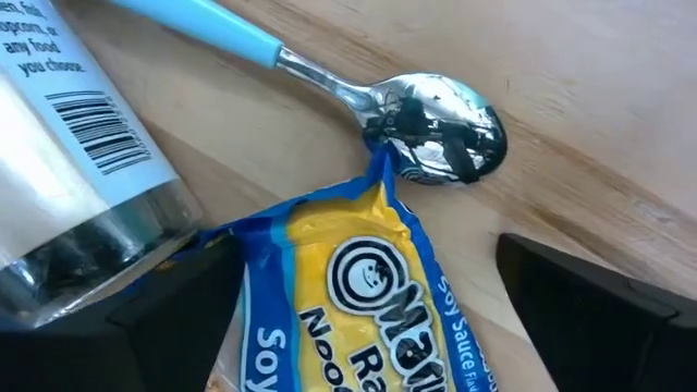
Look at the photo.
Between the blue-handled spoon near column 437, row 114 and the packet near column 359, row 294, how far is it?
~5.1 centimetres
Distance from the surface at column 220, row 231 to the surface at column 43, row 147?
~4.6 centimetres
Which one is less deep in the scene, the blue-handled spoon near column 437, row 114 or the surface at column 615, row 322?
the surface at column 615, row 322
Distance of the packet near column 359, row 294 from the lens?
~9.0 centimetres
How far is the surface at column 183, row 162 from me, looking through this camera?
~12.4 centimetres
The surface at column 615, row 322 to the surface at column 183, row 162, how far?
~13.0 centimetres
